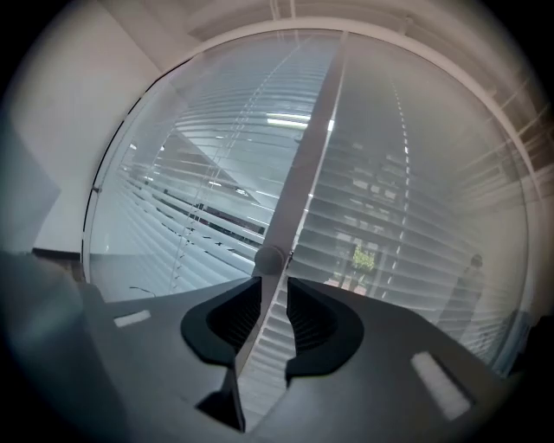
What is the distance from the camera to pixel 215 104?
0.774 ft

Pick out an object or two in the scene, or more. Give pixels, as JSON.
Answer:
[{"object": "window post", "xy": [305, 164]}, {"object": "small round knob", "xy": [268, 259]}, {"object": "blinds", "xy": [407, 208]}]
